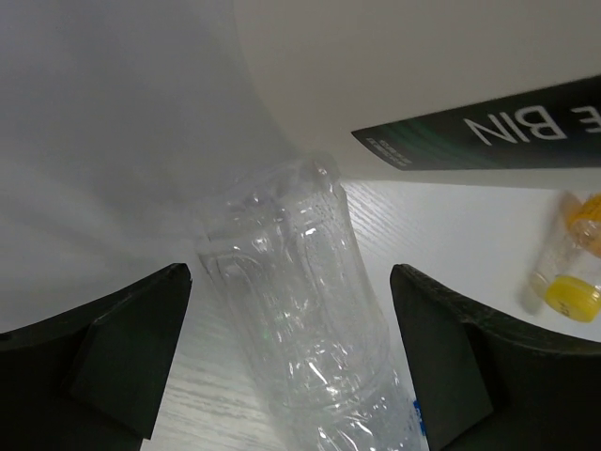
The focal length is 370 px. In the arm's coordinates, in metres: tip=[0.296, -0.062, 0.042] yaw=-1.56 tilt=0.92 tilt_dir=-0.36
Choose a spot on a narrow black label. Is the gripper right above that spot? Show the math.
Narrow black label: at (547, 127)
Where the gripper would land: (260, 260)
Error right in the image ≈ 0.020 m
Error up in the image ≈ 0.041 m
Image right, in the arm's axes = (cos(yaw), sin(yaw)) = (cos(-1.56), sin(-1.56)) = (0.011, -1.000)
Image up, in the arm's axes = (-sin(yaw), cos(yaw)) = (1.000, 0.011)
Move = error right × image right + error up × image up = 0.020 × (0.011, -1.000) + 0.041 × (1.000, 0.011) = (0.041, -0.020) m
Target = tip + move = (0.296, -0.062) + (0.041, -0.020) = (0.337, -0.082) m
Distance to move = √(0.041² + (-0.020)²) = 0.046 m
Lined up (within 0.02 m)? 0.046 ≥ 0.02, so no
